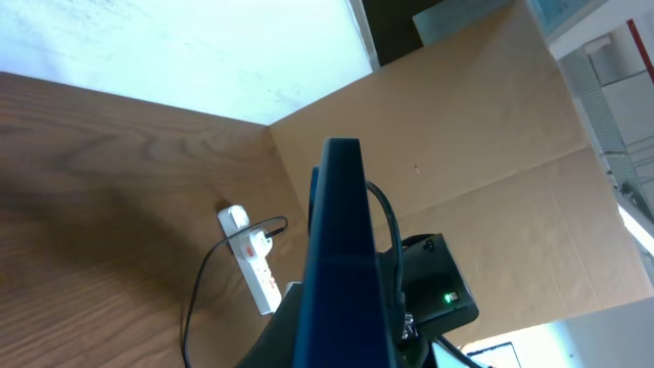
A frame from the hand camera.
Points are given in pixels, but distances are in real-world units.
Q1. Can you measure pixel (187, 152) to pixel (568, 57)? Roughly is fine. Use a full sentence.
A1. Between pixel (187, 152) and pixel (568, 57), the distance is 3346 mm.

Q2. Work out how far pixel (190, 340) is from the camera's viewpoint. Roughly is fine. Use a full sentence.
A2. In this image, the depth of pixel (190, 340) is roughly 435 mm.

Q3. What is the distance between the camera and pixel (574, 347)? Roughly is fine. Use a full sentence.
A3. In this image, the depth of pixel (574, 347) is roughly 3002 mm.

